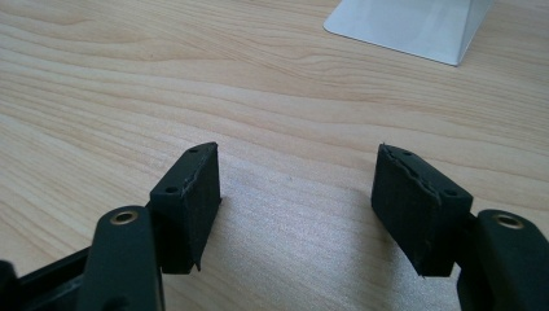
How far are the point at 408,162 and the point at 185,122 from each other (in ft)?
0.31

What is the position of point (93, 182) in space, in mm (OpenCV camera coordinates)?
(-71, 11, 110)

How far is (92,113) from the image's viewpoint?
0.13 meters

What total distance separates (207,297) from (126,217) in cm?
3.9

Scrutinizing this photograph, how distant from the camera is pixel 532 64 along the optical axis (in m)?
0.16

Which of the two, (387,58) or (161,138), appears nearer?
(161,138)

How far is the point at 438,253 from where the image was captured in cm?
6.7

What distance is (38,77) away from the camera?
14.9 centimetres

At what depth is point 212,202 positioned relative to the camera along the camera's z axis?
0.298ft

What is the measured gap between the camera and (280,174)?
11.3 cm

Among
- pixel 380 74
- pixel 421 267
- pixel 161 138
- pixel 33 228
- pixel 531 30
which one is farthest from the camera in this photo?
pixel 531 30

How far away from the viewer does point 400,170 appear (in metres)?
0.08

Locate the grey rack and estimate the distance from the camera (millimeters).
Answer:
(414, 22), 186 millimeters

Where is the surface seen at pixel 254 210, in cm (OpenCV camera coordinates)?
(-0.7, 2.0, 10.4)

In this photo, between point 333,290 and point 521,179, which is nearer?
point 333,290

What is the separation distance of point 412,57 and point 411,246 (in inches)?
5.08

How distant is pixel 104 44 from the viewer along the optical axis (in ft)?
0.55

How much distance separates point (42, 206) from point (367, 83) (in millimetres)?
153
